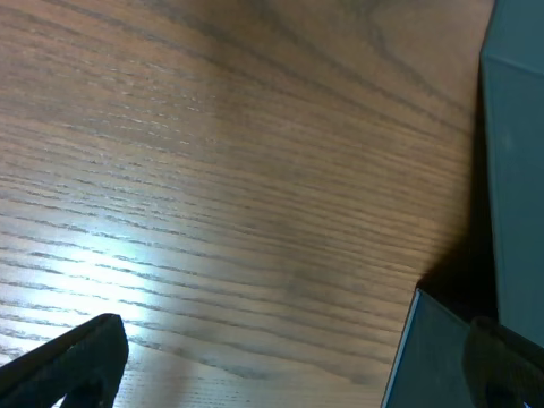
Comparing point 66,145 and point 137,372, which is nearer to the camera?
point 66,145

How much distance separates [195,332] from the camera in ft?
0.79

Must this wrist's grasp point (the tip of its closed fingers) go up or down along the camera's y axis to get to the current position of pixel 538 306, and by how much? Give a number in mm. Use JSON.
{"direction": "down", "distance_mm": 23}

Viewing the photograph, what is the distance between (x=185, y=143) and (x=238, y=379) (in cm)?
16.4

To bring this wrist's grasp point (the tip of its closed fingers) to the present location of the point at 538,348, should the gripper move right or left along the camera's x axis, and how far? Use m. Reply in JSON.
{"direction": "right", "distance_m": 0.050}

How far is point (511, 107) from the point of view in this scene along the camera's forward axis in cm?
22.7

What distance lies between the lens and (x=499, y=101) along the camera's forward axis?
22.7cm

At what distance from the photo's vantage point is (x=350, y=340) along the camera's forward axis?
266mm

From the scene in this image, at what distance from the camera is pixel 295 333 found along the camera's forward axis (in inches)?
10.05

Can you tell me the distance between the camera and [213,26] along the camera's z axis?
0.662ft

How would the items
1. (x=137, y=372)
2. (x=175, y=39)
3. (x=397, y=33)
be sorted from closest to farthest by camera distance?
1. (x=175, y=39)
2. (x=397, y=33)
3. (x=137, y=372)

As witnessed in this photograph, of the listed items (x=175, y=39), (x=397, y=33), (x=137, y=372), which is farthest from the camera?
(x=137, y=372)

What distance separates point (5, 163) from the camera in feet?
0.65

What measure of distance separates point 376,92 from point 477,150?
0.287 ft

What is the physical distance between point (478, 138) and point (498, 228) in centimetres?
7.5

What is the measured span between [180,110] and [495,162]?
18.8 centimetres

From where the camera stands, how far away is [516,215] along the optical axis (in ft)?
0.68

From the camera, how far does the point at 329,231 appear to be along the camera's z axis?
0.24m

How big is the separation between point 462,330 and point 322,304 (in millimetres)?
89

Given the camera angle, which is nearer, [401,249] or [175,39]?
[175,39]

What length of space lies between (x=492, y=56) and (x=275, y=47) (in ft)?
0.48

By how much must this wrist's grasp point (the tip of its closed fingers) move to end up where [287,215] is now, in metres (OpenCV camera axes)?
(0.006, -0.026, 0.139)

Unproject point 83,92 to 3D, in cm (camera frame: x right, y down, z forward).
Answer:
(-9.9, -5.9, 19.8)

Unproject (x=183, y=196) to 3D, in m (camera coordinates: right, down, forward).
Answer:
(-0.052, -0.004, 0.220)

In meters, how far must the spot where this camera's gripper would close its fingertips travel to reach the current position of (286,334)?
0.17

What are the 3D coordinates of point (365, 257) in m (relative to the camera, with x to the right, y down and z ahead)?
(0.065, 0.037, 0.252)
